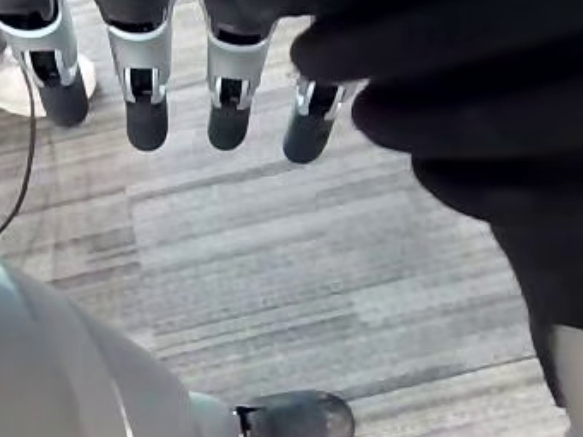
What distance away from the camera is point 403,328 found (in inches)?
21.80

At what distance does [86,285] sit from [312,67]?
55.6 centimetres

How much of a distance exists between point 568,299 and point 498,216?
0.107 ft

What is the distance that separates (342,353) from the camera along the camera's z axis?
542 millimetres

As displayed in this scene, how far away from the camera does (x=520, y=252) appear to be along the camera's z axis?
0.433 ft

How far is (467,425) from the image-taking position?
1.677 ft

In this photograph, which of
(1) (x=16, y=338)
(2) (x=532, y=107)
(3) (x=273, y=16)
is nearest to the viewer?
(3) (x=273, y=16)

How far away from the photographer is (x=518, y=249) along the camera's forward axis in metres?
0.132

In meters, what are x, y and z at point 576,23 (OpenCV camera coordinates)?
(0.045, -0.031, 0.087)

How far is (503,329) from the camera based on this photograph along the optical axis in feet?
1.819

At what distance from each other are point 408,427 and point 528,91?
18.65 inches

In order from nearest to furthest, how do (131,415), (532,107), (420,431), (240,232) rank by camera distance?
1. (532,107)
2. (131,415)
3. (420,431)
4. (240,232)

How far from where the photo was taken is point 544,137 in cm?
10.3

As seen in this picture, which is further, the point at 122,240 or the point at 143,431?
the point at 122,240

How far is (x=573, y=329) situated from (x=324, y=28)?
111 mm

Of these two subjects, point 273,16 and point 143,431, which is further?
point 143,431

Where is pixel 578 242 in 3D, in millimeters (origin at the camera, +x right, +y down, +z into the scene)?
(63, 5, 121)

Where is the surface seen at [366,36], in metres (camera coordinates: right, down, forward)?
(0.011, -0.028, 0.081)

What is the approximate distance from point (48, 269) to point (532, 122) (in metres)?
0.585

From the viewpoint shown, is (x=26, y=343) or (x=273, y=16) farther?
(x=26, y=343)

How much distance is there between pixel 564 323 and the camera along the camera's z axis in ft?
0.470

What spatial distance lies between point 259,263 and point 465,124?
1.602 feet

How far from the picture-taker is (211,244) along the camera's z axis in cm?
59.7
